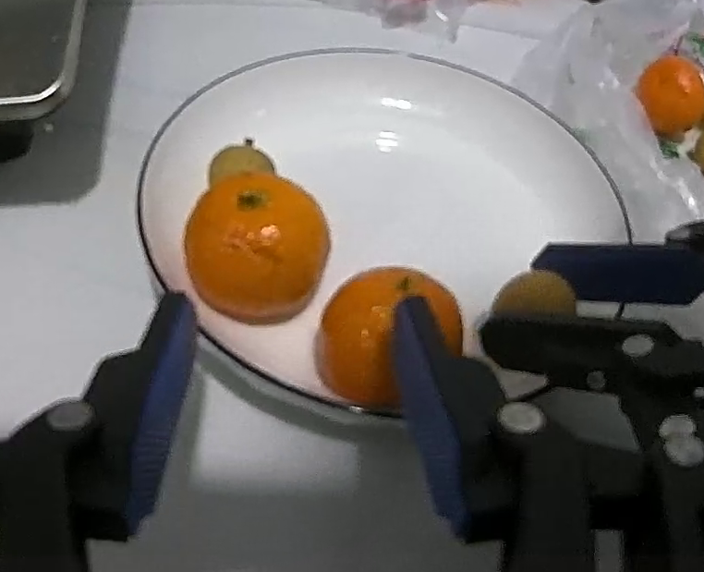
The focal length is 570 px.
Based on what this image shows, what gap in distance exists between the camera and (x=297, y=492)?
0.505 ft

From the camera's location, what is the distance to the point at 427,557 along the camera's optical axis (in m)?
0.146

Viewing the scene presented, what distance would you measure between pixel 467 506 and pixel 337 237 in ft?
0.466

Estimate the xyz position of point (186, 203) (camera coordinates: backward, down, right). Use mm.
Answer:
(-188, -28, -57)

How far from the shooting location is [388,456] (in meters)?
0.165

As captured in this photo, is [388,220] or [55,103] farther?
[388,220]

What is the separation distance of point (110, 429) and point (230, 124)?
16.6 cm

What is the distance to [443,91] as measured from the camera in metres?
0.244

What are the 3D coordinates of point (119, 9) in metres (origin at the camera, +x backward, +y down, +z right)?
(-0.314, -0.177, -0.151)

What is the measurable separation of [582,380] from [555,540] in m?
0.076

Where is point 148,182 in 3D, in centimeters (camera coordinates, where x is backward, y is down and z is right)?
(-17.7, -3.3, -6.8)

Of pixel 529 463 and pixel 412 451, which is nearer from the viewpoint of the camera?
pixel 529 463

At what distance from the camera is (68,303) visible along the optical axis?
18.0 cm

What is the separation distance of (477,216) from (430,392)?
13.9 centimetres

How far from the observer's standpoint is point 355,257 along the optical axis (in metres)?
0.202

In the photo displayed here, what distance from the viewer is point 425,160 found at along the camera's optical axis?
23.9 centimetres

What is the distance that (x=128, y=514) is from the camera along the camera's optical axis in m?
0.070

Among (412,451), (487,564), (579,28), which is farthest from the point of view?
(579,28)

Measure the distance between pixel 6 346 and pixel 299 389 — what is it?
0.105 meters

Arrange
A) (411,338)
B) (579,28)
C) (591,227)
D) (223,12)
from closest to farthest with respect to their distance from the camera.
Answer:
(411,338)
(591,227)
(579,28)
(223,12)

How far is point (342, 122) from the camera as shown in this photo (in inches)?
9.48

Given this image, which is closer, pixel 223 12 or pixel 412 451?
pixel 412 451

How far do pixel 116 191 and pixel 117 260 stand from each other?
0.038 meters
